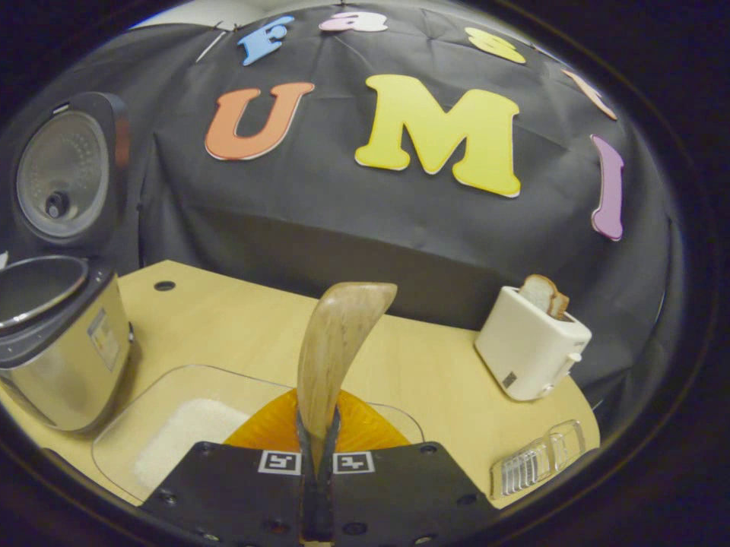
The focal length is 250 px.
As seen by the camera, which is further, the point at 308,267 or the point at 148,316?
the point at 308,267

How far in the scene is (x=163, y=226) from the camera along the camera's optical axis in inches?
26.28

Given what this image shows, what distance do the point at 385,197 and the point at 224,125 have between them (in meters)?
0.555

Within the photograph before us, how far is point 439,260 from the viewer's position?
0.528m

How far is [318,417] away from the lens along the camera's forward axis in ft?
0.274

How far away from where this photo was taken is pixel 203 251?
0.653 metres

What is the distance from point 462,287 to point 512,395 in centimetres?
28.8

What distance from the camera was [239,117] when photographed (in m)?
0.536

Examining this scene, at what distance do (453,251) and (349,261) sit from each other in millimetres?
234

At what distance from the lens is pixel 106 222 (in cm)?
53.2

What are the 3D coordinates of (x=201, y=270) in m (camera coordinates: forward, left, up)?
(0.594, 0.450, 0.019)

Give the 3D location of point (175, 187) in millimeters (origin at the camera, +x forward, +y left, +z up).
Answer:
(617, 608, 358)

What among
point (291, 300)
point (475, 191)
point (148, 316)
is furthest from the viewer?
point (291, 300)

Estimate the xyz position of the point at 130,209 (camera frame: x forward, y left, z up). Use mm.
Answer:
(596, 844, 314)

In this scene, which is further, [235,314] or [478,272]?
[478,272]

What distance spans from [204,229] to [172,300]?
325mm

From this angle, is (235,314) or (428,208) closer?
(235,314)

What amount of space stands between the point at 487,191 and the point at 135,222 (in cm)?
112.9

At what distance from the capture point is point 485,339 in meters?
0.464

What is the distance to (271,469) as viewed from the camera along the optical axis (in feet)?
0.164

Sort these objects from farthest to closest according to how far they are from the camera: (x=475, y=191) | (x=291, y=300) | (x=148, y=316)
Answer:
1. (x=291, y=300)
2. (x=475, y=191)
3. (x=148, y=316)

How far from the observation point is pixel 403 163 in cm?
49.3

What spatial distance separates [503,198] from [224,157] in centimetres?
72.0
